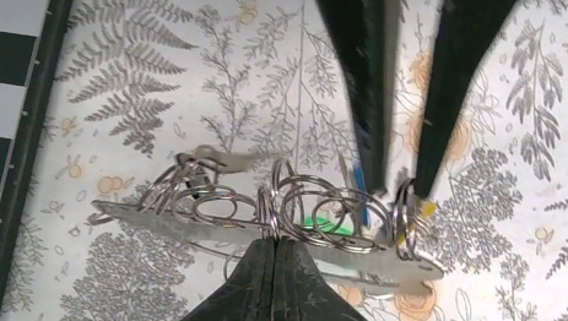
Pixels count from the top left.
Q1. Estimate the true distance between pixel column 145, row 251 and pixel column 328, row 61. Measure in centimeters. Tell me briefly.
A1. Going straight from pixel column 145, row 251 to pixel column 328, row 61 covers 17.6 cm.

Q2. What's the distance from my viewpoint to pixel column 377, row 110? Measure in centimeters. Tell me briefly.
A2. The distance from the camera to pixel column 377, row 110 is 11.6 cm.

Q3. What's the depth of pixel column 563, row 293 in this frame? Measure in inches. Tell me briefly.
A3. Measured from the camera, pixel column 563, row 293 is 12.7 in away.

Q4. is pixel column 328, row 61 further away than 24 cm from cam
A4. Yes

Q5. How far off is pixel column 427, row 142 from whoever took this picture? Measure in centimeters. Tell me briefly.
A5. The camera is separated from pixel column 427, row 142 by 11.6 cm.

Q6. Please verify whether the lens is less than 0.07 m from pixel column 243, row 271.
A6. No

